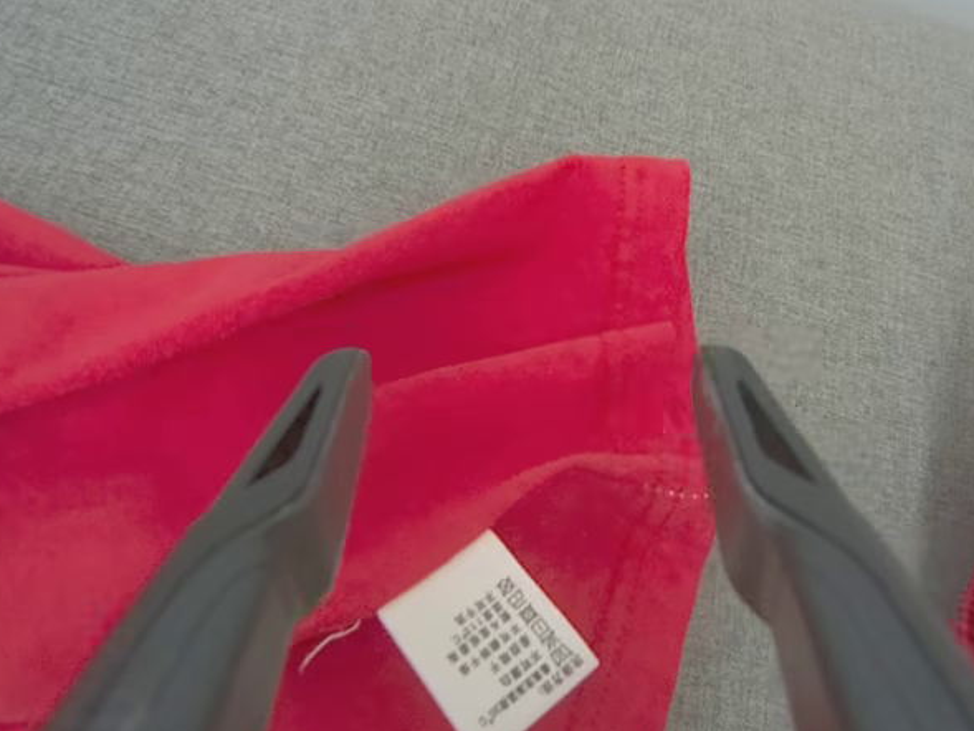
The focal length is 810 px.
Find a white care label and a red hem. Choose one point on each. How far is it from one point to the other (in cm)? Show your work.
White care label: pixel (485, 647), depth ≈ 13.5 cm
Red hem: pixel (640, 323), depth ≈ 18.7 cm
Difference in the image plane ≈ 6.1 cm
Depth difference = 18.7 - 13.5 = 5.2 cm
Total distance = √(difference in the image plane² + depth difference²) = √(6.1² + 5.2²) = 8.0 cm
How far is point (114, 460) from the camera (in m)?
0.14
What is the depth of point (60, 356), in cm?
13.8
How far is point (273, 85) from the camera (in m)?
0.21
